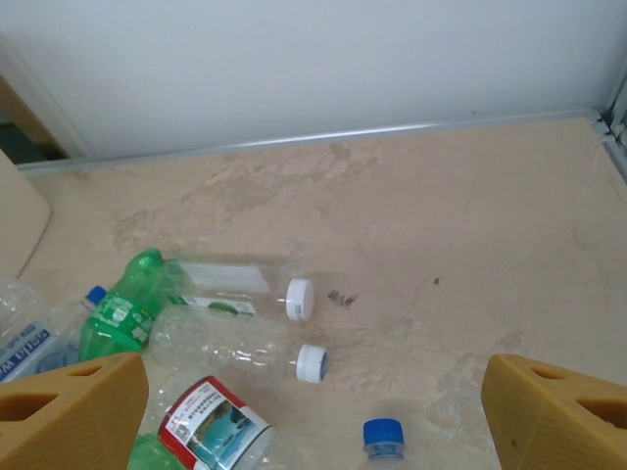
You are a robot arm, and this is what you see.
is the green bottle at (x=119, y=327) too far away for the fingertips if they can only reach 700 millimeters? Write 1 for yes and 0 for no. 0
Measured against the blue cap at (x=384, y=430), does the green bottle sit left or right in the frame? Left.
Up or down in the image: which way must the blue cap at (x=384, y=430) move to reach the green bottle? Up.
